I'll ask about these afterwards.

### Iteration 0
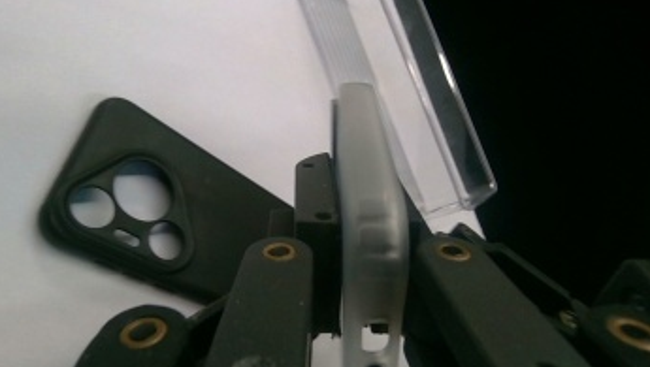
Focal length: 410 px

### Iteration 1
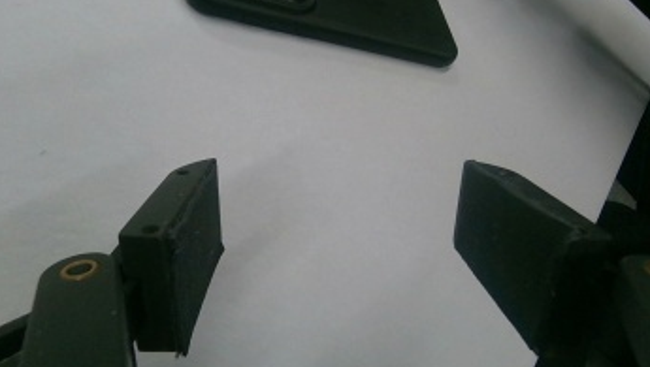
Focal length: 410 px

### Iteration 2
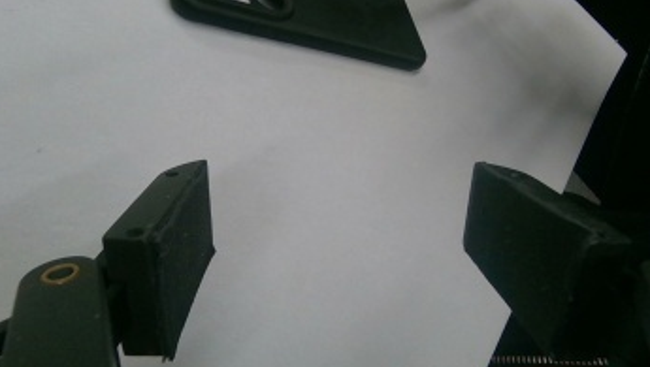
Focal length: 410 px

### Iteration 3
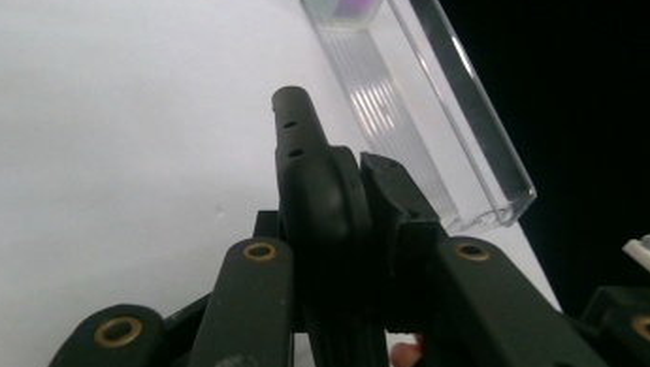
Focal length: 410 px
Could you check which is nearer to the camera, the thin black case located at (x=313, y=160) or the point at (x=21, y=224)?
thin black case located at (x=313, y=160)
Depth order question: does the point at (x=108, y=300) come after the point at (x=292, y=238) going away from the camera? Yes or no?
Yes
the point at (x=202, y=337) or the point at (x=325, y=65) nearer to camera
point at (x=202, y=337)
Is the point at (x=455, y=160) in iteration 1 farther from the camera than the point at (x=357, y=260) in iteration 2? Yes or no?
Yes
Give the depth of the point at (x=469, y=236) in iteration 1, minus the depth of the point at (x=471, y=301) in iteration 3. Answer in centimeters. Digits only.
4
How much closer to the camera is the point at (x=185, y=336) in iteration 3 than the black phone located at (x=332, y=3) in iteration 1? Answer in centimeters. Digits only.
15
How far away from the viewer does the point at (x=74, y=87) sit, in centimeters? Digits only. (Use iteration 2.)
15
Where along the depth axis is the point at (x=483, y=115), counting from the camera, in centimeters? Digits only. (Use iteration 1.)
25
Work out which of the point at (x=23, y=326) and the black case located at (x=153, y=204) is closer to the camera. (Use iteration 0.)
point at (x=23, y=326)
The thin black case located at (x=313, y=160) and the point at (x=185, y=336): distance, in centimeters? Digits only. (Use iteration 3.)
4
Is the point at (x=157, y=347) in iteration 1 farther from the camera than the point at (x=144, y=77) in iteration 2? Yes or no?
No
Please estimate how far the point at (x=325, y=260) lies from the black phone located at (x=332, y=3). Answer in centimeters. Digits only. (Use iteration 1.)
14
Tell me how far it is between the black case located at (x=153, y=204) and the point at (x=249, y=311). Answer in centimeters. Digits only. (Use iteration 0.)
15
